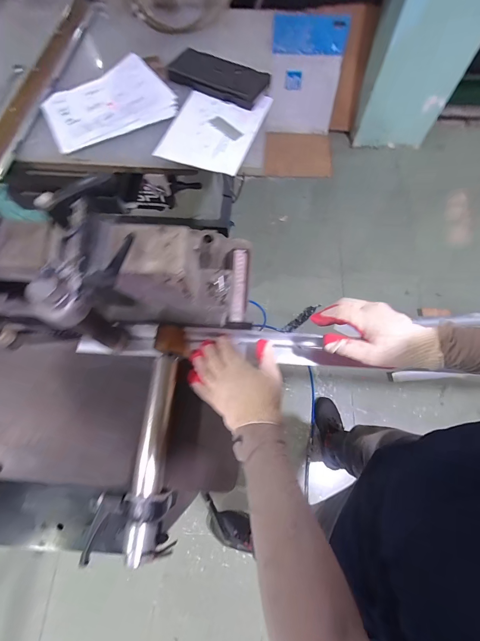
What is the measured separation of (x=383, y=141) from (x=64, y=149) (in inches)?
87.86

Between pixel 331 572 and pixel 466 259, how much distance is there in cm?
213.0

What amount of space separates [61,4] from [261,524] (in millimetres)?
1608

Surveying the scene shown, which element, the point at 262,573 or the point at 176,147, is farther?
the point at 176,147

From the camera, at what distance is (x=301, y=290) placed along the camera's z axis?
173.6 centimetres

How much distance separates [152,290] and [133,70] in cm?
73.9

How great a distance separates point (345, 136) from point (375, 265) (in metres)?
0.958

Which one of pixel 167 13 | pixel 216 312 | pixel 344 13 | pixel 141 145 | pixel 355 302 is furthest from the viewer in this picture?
pixel 344 13

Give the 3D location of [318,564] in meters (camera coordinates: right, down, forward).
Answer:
(0.075, 0.234, 0.282)

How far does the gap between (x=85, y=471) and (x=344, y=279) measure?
5.127ft

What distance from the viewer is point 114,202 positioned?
0.900 m

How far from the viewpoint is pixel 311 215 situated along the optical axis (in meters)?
1.973

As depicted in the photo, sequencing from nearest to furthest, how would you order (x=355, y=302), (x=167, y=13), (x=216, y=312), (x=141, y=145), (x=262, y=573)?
(x=262, y=573) → (x=355, y=302) → (x=216, y=312) → (x=141, y=145) → (x=167, y=13)

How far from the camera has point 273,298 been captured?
176.1cm

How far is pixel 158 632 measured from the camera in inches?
44.66

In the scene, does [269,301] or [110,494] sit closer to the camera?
[110,494]

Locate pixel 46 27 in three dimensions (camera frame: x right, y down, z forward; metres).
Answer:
(-0.692, -1.046, 1.054)

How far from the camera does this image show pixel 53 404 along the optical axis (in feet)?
1.651

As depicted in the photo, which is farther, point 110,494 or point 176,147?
point 176,147

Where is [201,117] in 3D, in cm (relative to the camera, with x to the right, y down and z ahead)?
(-10.1, -52.8, 76.6)

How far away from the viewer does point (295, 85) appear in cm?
197.0

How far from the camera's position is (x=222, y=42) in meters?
1.059

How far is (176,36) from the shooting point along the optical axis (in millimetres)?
973
